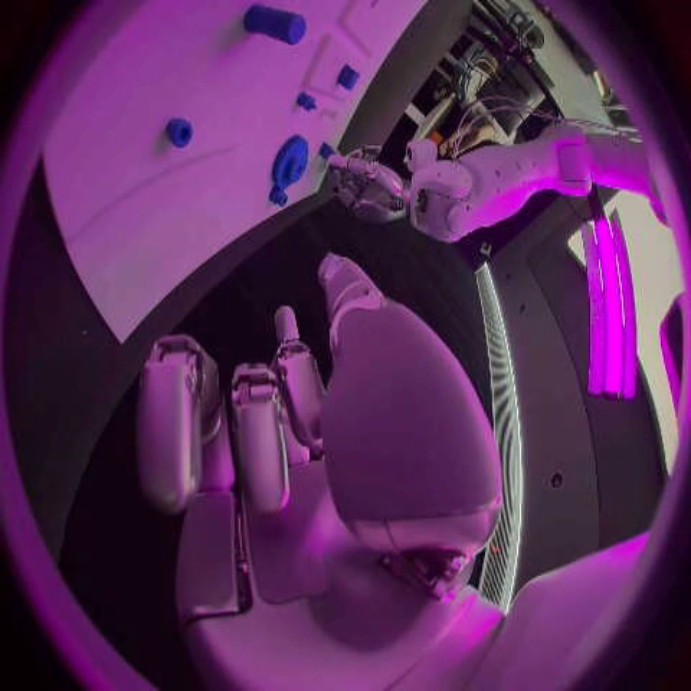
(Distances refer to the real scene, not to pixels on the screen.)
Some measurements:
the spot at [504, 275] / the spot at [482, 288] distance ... 12 in
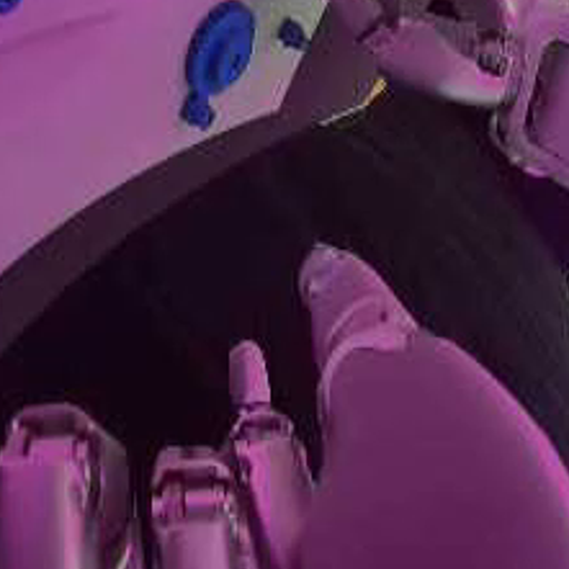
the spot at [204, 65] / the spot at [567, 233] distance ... 109 in
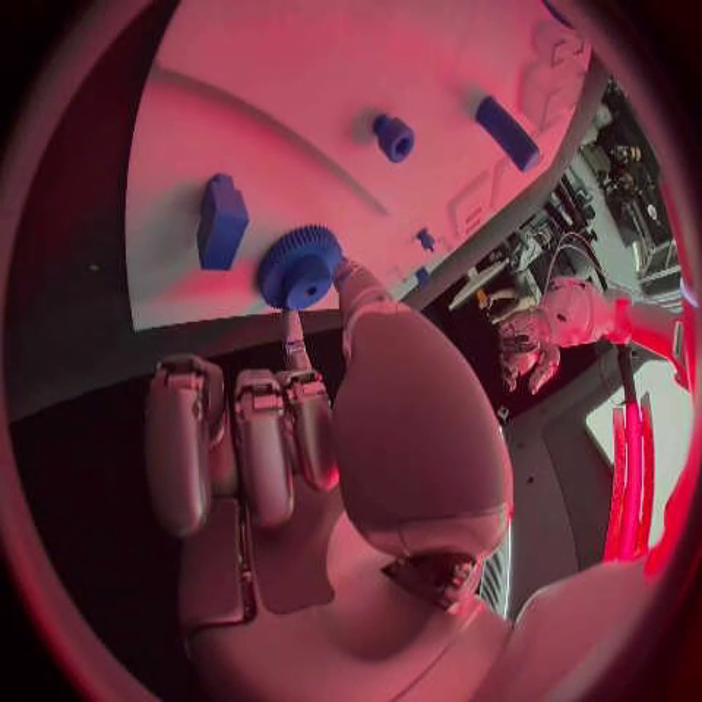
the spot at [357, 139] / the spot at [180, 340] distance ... 6 in
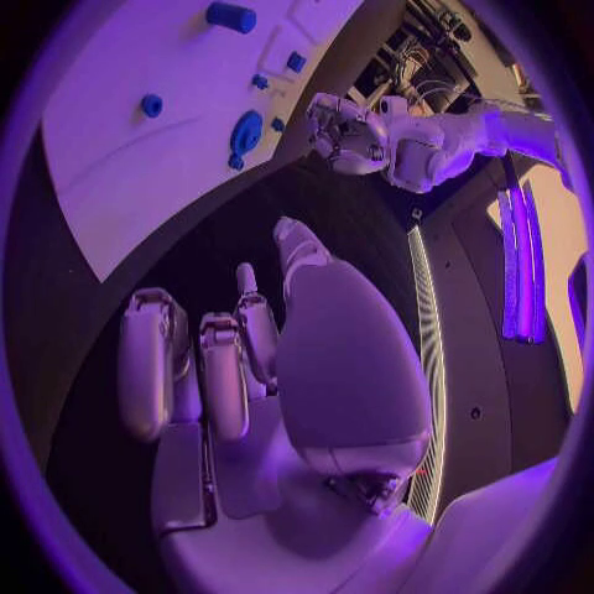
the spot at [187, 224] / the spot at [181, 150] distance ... 5 in
